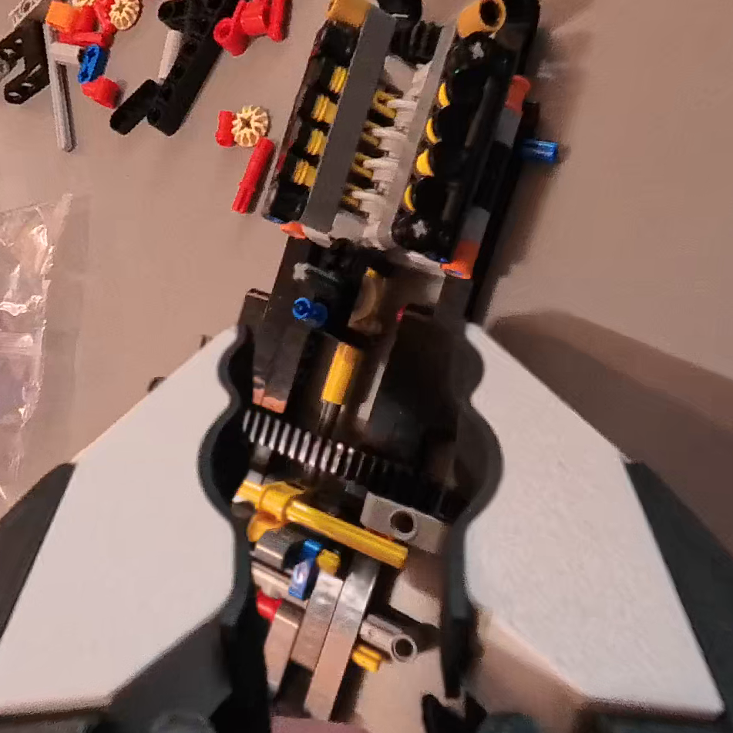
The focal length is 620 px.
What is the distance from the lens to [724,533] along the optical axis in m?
0.14

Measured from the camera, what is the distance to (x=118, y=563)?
2.92 inches

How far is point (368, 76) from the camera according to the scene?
6.09 inches

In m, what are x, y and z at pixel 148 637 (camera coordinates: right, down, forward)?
(-0.024, 0.030, 0.066)

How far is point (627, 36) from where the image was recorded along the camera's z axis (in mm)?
157

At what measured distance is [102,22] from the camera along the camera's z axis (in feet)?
0.77

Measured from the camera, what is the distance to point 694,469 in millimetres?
139

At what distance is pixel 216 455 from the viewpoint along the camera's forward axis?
0.10m

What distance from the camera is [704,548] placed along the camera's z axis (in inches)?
3.08

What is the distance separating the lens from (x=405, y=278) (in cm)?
17.0
